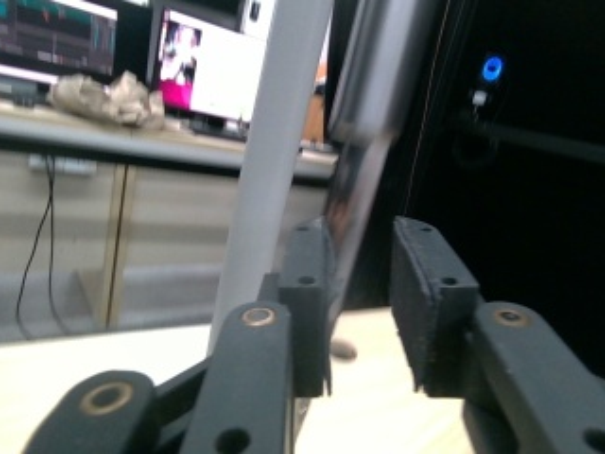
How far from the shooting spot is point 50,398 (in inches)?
14.60

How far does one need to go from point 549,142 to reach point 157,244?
133.0 centimetres

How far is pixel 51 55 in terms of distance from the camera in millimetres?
1418

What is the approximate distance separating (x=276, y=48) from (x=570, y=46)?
132.3 cm

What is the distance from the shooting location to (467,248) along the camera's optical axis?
4.587 feet

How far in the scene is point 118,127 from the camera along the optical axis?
128.9 centimetres

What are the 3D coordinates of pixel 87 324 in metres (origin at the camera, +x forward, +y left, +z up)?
(1.472, 0.752, -0.343)

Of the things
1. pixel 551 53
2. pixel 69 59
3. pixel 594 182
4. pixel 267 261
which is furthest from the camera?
pixel 69 59

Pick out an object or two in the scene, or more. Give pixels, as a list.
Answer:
- shiny handle (362, 139)

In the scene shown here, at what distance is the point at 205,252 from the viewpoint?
1639 millimetres

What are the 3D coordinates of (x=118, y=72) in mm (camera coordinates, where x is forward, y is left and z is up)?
(1524, 671, 563)

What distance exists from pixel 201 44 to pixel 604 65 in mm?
1336

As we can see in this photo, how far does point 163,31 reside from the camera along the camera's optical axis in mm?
1527

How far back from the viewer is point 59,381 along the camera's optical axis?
1.286 feet

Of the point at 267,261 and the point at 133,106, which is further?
the point at 133,106

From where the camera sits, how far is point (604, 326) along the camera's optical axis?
3.430ft

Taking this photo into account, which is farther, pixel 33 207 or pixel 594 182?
pixel 33 207

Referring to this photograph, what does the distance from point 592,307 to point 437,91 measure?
0.797 meters
